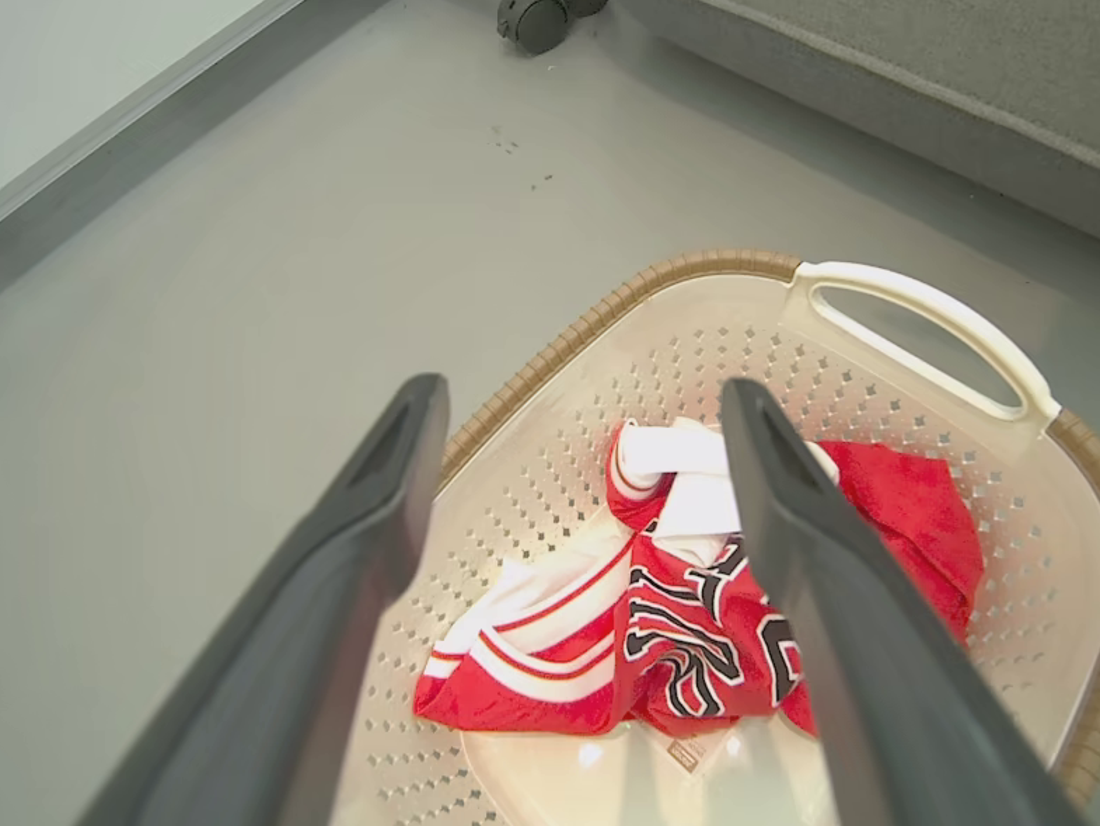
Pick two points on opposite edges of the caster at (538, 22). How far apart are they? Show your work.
True size ≈ 6.4 cm
Opposite edges: (497, 14), (567, 29)
Apparent size = √((567 − 497)² + (29 − 14)²) = 72 px
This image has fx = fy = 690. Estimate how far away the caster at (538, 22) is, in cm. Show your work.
Distance = focal length × true size / apparent size = 690 × 6.4 / 72 = 61.3 cm
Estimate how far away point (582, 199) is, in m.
0.538
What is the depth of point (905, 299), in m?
0.271
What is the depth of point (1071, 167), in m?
0.373
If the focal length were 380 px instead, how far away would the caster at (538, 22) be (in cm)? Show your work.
Distance = focal length × true size / apparent size = 380 × 6.4 / 72 = 33.8 cm
